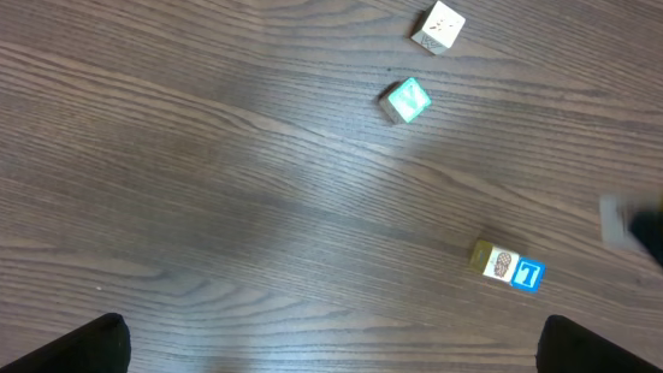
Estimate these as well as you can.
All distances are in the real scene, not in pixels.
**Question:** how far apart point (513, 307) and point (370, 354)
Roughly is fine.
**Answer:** 16 centimetres

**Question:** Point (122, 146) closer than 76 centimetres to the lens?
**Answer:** yes

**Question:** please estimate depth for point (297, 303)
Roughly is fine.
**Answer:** 38 centimetres

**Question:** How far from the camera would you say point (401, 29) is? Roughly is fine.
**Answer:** 37 centimetres

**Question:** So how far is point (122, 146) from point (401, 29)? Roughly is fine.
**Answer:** 27 centimetres

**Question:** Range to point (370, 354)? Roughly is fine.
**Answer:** 40 centimetres

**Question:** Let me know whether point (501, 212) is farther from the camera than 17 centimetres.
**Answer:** yes

